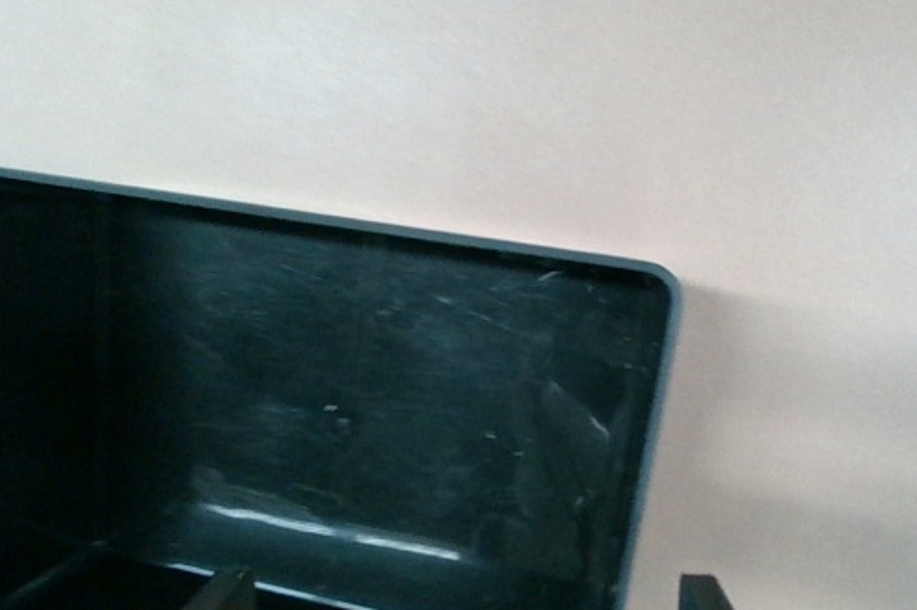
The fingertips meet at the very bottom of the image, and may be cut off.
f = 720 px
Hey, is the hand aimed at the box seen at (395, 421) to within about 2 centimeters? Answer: No.
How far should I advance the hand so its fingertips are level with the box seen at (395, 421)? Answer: 22.6 centimeters.
